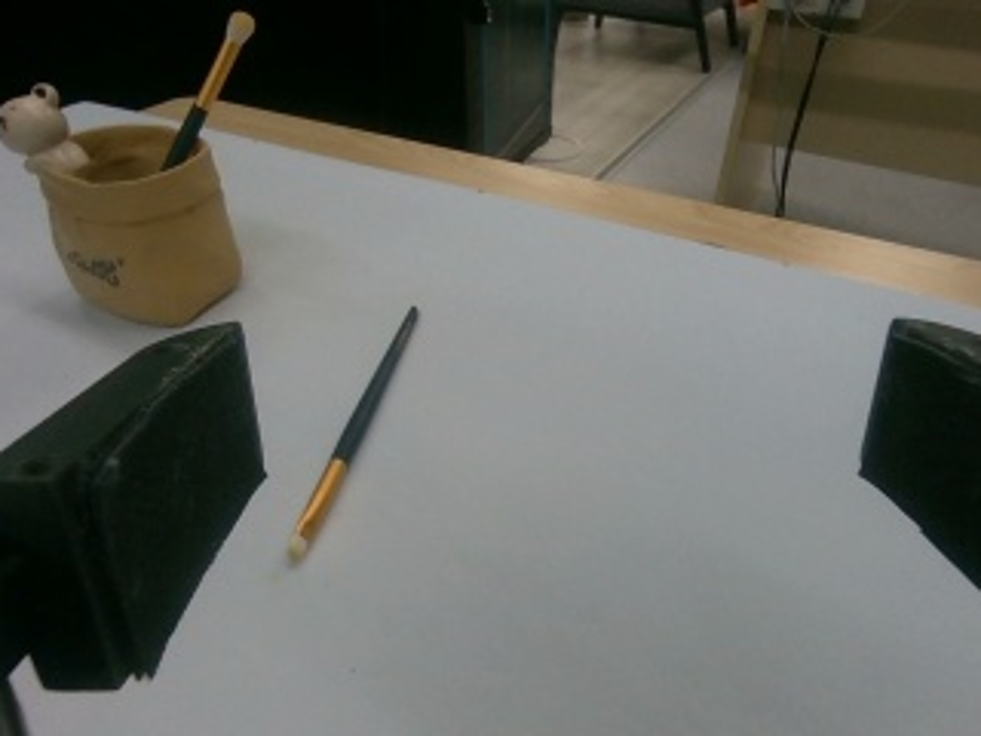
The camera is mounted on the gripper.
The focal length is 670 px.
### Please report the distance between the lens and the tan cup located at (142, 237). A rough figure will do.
Approx. 12 in.

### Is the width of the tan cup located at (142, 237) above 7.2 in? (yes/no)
No.

